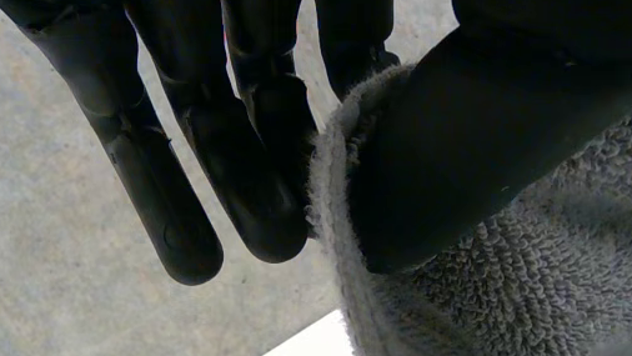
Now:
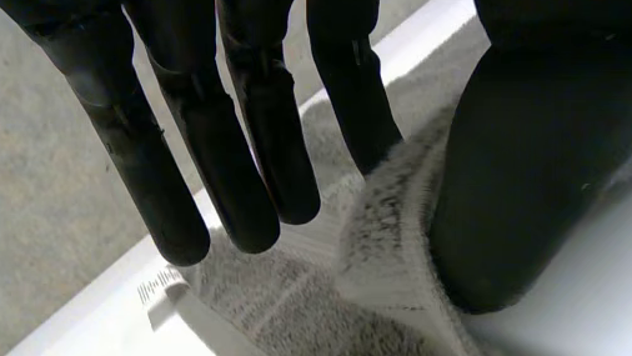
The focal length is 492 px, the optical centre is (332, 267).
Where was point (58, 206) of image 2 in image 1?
[188, 311]
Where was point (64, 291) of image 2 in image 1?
out of view
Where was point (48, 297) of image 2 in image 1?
out of view
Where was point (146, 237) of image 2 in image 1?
out of view
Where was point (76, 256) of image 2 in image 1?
out of view
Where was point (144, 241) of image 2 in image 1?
out of view
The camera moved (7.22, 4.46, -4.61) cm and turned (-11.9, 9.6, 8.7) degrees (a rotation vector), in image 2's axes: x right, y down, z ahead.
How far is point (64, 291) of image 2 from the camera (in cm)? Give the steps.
Match in image 1: out of view, so can't triangulate
Estimated depth ≈ 66.1 cm
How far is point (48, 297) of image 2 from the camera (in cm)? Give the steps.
Match in image 1: out of view, so can't triangulate
Estimated depth ≈ 65.5 cm
